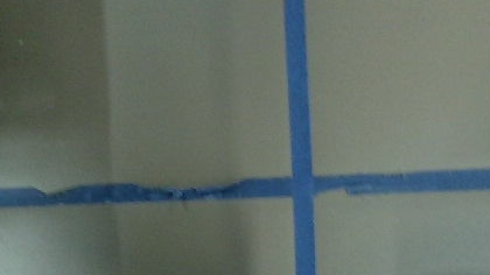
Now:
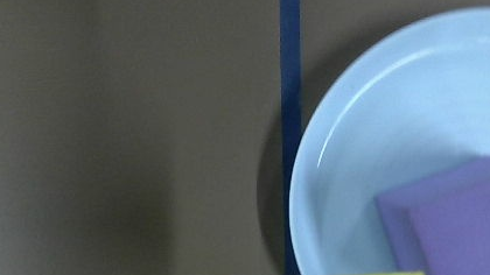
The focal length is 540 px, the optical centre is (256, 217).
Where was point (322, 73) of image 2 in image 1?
out of view
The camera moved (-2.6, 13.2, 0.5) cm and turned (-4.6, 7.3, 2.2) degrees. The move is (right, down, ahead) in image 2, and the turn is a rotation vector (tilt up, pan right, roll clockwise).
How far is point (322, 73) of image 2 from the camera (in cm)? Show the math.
Match in image 1: out of view, so can't triangulate
Depth ≈ 26.7 cm
